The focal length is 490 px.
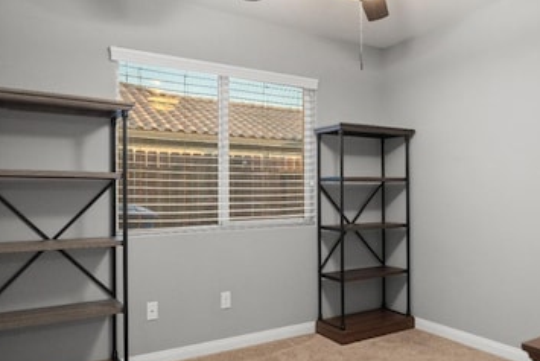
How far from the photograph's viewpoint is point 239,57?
3766mm

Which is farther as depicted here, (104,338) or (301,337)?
(301,337)

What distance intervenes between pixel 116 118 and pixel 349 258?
2.17 m

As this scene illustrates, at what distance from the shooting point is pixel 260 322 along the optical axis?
3790 millimetres

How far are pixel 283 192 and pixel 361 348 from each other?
1352mm

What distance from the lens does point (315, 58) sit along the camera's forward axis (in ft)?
13.4

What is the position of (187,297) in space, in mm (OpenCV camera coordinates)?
(-564, 829, 3526)

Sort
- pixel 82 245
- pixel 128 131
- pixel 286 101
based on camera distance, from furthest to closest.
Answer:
1. pixel 286 101
2. pixel 128 131
3. pixel 82 245

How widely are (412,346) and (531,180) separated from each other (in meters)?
1.49

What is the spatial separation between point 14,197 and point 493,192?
3.10 meters

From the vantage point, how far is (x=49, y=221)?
3106 mm

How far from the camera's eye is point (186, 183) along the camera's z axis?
3.60 m

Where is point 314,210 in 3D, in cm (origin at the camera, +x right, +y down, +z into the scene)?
(38, 26, 407)

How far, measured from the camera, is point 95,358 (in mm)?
3242

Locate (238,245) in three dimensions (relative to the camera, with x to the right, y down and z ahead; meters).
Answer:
(-0.23, 0.50, 3.73)

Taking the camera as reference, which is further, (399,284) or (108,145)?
(399,284)

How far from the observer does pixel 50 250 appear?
295 centimetres

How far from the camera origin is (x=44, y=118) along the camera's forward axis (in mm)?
3106

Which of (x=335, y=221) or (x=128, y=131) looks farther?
(x=335, y=221)

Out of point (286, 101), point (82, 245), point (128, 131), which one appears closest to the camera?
point (82, 245)

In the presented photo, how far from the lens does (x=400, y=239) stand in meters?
4.20

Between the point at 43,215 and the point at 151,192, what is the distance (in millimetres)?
672

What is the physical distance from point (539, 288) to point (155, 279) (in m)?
2.58
